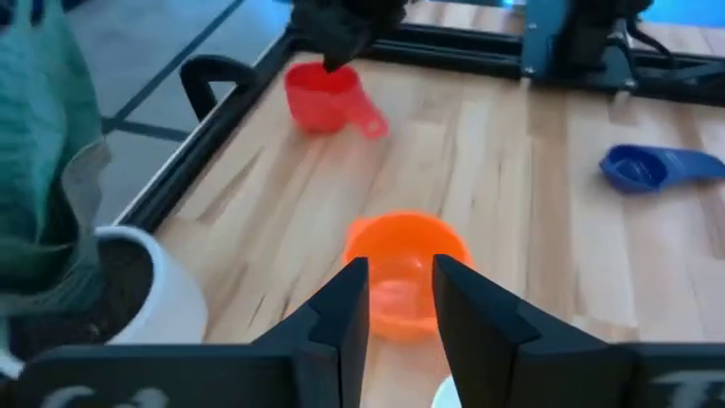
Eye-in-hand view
Input: How far is point (511,168) from me, looking through this camera?
Output: 379 millimetres
Input: Find the depth of point (471,317).
Output: 76 millimetres
Input: How far off is point (495,382) from whoever took this picture?
Output: 66 millimetres
Input: Point (562,184) or point (687,264), farther from camera?
Output: point (562,184)
Input: Work out how far point (417,197) is from the camera's viewpoint.
Output: 357 millimetres
Input: Camera distance of point (636,220)?
Output: 330 millimetres
Input: Could you tell me how far apart point (417,197) and point (511,168) really are?
Output: 108 millimetres
